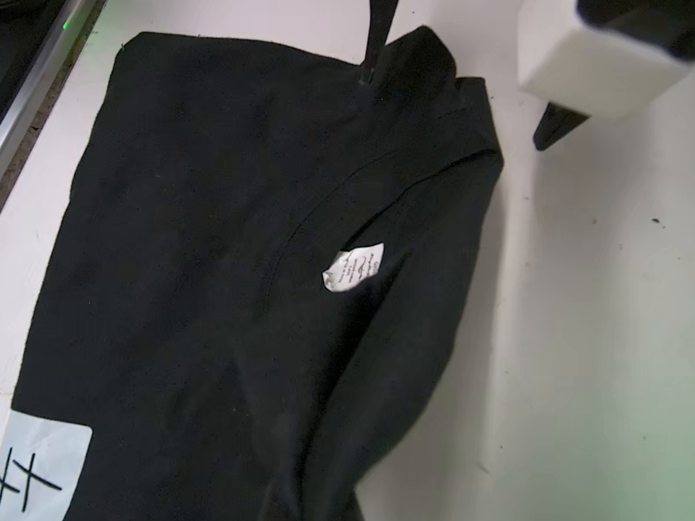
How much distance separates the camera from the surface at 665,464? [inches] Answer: 9.5
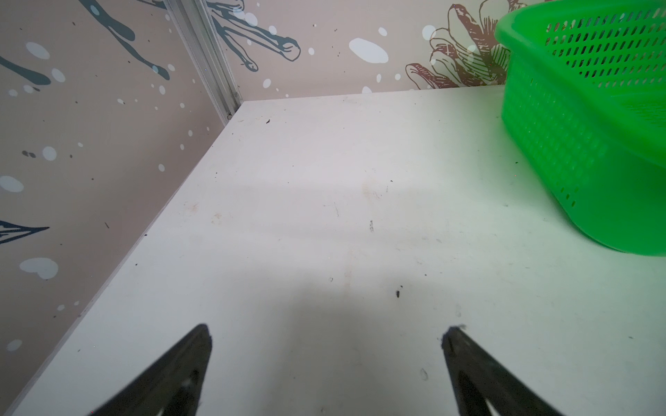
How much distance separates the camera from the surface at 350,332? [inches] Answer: 6.4
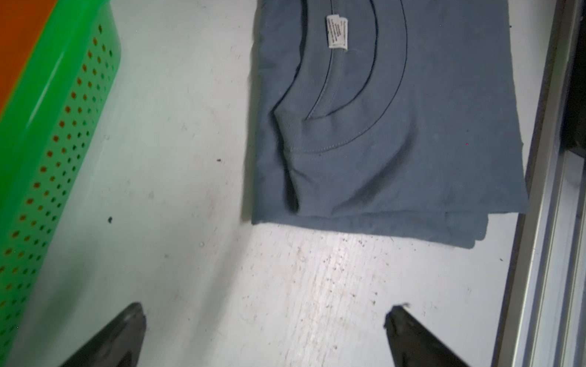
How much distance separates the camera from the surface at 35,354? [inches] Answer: 5.5
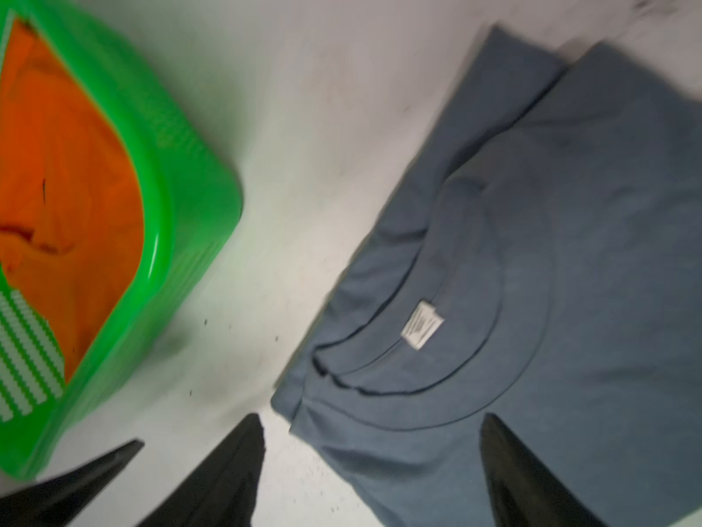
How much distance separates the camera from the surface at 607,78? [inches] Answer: 5.5
